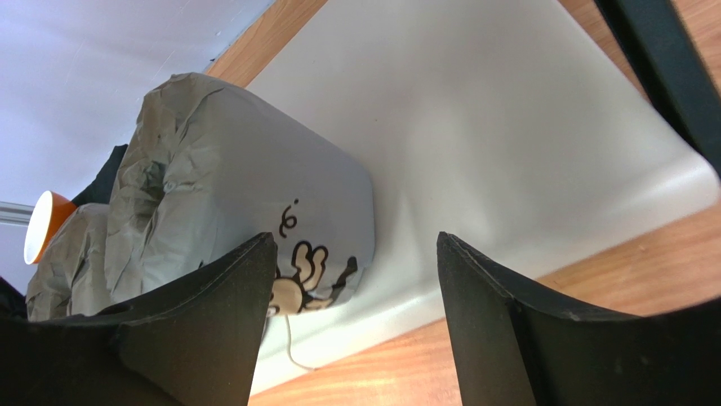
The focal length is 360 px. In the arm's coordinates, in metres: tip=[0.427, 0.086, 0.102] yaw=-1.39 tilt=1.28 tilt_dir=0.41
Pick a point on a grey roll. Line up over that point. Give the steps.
Grey roll: at (237, 212)
Going straight down, the gripper lands at: (425, 261)
Gap right in the image ~ -0.030 m
Gap up in the image ~ 0.010 m
Image right, in the arm's axes = (cos(yaw), sin(yaw)) = (cos(-1.39), sin(-1.39)) = (0.180, -0.984)
Image up, in the arm's axes = (-sin(yaw), cos(yaw)) = (0.984, 0.180)
Move = gap right * image right + gap up * image up = -0.030 * (0.180, -0.984) + 0.010 * (0.984, 0.180) = (0.004, 0.031) m
New position = tip + move = (0.427, 0.086) + (0.004, 0.031) = (0.431, 0.117) m
Length of the move = sqrt(0.004**2 + 0.031**2) = 0.031 m
Already lined up (within 0.02 m)? 0.031 >= 0.02, so no
